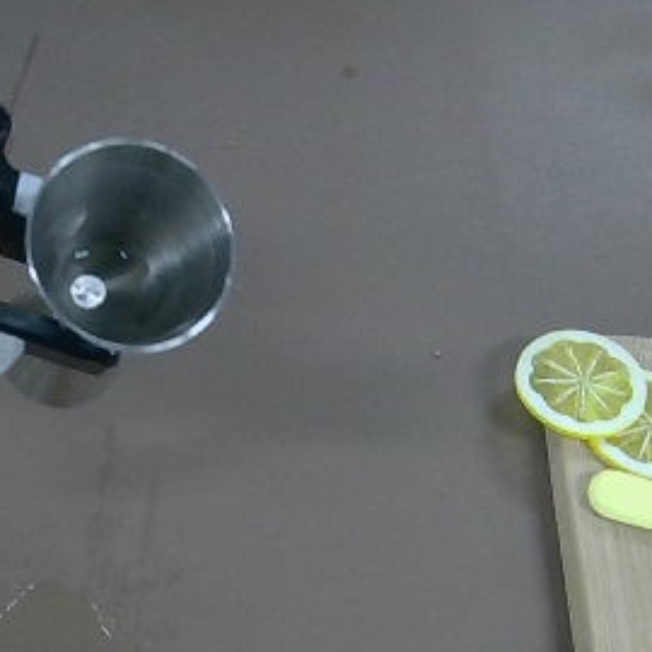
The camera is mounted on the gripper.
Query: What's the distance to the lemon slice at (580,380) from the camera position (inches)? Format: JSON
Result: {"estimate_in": 20.3}
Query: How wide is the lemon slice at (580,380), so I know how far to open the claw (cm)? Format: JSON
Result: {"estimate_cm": 5.8}
